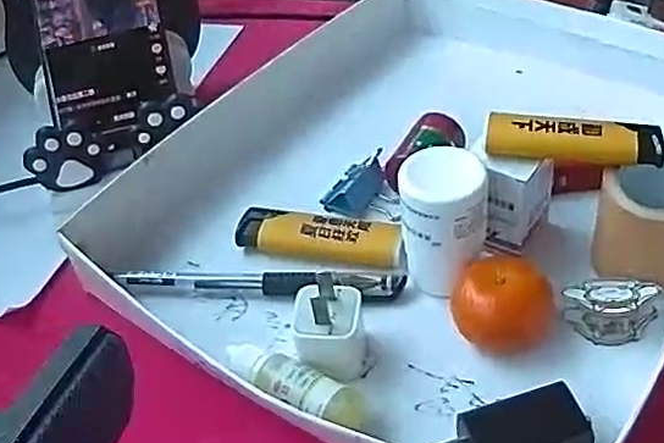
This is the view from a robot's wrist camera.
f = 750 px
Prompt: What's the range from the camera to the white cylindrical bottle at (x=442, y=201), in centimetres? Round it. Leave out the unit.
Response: 29

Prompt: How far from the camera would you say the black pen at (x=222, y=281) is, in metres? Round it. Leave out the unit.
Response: 0.32

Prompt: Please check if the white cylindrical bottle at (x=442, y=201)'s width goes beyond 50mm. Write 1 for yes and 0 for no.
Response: 0

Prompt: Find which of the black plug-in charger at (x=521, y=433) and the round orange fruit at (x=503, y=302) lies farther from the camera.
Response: round orange fruit

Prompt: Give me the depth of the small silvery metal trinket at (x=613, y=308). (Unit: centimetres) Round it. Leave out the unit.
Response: 30

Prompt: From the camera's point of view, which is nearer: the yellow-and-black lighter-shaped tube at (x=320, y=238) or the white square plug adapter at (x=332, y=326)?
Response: white square plug adapter

